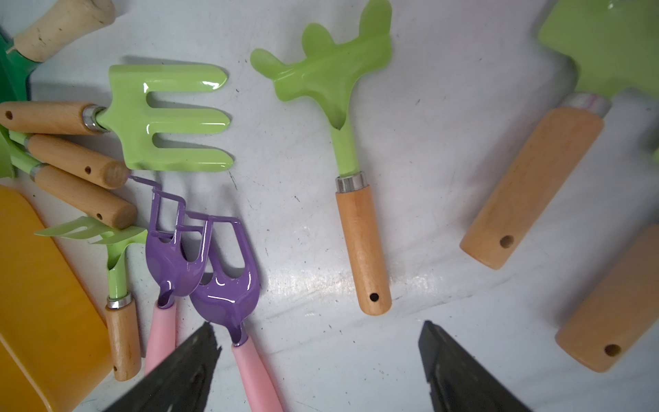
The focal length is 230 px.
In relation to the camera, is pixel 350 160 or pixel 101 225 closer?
pixel 350 160

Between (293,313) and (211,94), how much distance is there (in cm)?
16.9

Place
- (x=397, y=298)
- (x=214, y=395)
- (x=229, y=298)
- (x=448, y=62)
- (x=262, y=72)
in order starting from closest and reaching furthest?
1. (x=448, y=62)
2. (x=262, y=72)
3. (x=397, y=298)
4. (x=229, y=298)
5. (x=214, y=395)

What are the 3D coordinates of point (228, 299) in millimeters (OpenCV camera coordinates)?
(-77, 73, 192)

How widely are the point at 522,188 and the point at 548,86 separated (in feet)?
0.179

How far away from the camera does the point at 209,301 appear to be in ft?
0.644

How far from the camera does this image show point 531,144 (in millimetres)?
116

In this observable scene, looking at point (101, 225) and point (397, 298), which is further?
point (101, 225)

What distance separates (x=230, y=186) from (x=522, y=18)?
0.197m

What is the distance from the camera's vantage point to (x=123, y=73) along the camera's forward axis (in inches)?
6.36

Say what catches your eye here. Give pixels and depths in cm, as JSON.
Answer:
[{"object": "wooden handle", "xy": [362, 235], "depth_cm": 14.1}, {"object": "green hand fork", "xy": [164, 117], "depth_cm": 16.7}]

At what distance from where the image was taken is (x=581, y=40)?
0.361 feet

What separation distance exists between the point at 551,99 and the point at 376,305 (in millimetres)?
144

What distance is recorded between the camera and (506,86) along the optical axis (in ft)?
0.409

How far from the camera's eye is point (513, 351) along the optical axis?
15.9cm

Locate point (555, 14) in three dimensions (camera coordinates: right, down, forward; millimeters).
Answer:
(113, -85, 110)

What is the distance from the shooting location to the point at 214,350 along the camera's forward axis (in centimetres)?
9.4

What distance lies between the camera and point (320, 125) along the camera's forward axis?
0.151 meters
